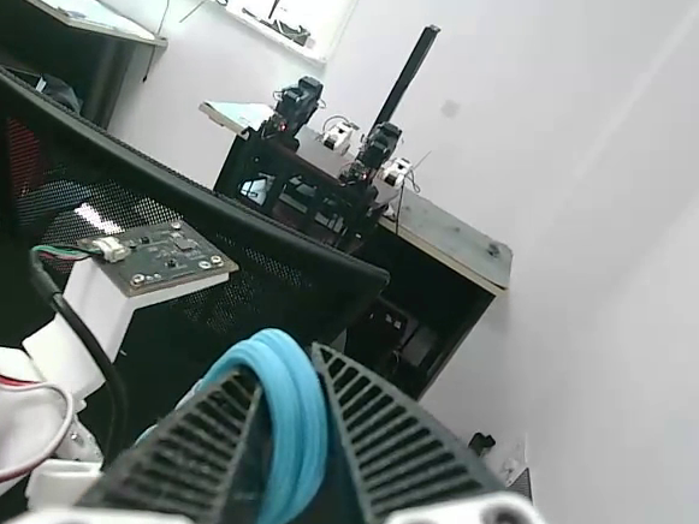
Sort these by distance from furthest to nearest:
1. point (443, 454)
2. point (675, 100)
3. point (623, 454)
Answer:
point (675, 100) → point (623, 454) → point (443, 454)

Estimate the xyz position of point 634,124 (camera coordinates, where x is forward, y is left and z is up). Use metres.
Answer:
(1.870, -0.961, 0.465)

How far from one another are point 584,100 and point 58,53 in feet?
6.215

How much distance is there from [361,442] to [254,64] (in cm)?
227.1

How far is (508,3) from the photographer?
1900mm

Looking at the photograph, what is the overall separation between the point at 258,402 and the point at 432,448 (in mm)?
35

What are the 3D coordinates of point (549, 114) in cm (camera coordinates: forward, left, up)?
(196.8, -71.2, 52.6)

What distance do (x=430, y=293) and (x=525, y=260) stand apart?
0.530 m

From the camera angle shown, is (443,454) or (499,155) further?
(499,155)

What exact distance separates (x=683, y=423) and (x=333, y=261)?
960 mm

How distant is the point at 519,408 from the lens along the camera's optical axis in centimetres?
203.4

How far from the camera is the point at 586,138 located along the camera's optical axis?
195.6cm

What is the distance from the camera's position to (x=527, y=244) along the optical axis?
210.5 cm

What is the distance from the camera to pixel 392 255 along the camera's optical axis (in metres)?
1.761

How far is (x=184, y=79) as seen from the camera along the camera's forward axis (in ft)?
7.392

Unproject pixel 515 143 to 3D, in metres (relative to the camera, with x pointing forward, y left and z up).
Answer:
(2.022, -0.610, 0.436)

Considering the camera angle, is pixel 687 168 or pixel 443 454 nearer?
pixel 443 454

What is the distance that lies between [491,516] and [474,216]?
2.119 meters

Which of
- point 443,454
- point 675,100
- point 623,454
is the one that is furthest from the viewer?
point 675,100

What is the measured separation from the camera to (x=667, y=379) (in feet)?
4.174

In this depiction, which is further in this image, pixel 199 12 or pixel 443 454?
pixel 199 12

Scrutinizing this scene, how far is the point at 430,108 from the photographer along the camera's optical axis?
206.3 centimetres

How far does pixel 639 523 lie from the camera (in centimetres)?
110.9
